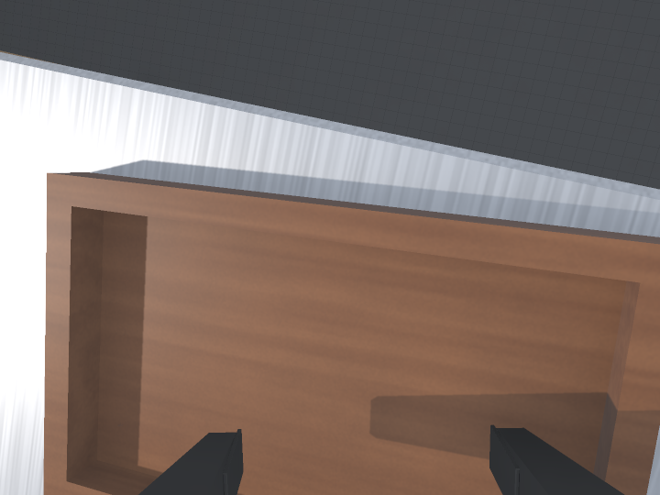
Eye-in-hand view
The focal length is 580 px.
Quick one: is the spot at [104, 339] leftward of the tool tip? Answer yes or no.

Yes.

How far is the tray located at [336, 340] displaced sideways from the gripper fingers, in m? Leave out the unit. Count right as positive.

-0.006

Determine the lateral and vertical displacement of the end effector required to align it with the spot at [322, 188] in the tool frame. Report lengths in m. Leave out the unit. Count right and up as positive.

[-0.009, +0.052]

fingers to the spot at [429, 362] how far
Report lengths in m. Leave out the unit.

0.023

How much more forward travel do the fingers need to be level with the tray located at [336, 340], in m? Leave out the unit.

0.015

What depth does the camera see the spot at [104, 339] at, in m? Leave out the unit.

0.152

